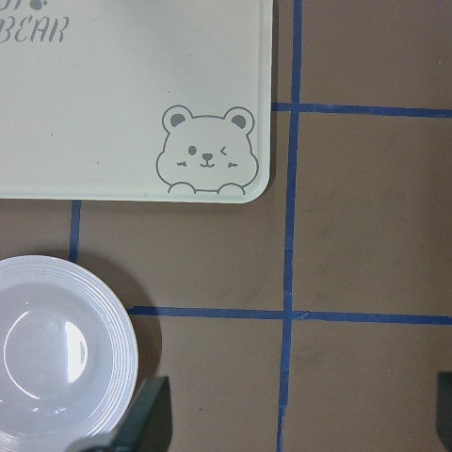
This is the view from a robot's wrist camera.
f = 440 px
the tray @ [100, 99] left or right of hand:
left
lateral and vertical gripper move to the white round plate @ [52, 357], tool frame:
left 25.6 centimetres, down 12.6 centimetres
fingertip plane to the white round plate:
31.8 centimetres
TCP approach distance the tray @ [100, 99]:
36.2 centimetres
